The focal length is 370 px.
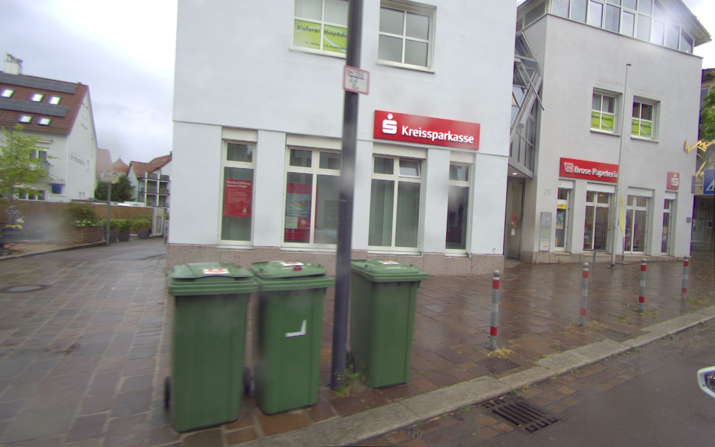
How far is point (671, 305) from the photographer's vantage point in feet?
20.3

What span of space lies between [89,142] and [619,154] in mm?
50703

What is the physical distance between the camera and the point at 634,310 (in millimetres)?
6404

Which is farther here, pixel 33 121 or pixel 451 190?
pixel 33 121

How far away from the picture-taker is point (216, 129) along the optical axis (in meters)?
8.26

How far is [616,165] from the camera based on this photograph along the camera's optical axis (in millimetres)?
12564

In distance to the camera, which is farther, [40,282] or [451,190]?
[451,190]

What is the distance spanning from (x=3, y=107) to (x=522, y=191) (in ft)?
144

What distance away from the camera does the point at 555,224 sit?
46.1 ft

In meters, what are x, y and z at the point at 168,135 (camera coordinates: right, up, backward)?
(-4.09, 1.85, -7.83)

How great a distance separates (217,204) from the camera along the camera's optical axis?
845cm

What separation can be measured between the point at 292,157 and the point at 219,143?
171cm

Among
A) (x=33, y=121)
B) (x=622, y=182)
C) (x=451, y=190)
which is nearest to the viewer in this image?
(x=451, y=190)

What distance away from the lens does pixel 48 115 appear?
112ft

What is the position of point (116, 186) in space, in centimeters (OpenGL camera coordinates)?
(-4507, 712, -6780)

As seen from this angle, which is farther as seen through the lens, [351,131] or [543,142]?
[543,142]

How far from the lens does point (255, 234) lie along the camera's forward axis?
851 centimetres

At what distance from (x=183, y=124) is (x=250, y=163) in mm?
1596

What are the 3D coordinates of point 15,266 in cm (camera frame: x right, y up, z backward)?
(-768, -87, -815)

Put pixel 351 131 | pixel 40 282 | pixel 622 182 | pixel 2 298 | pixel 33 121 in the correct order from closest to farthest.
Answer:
pixel 351 131 < pixel 2 298 < pixel 40 282 < pixel 622 182 < pixel 33 121

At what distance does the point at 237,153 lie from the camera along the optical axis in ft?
29.3

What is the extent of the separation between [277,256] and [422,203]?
3873 mm

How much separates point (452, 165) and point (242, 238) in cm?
576
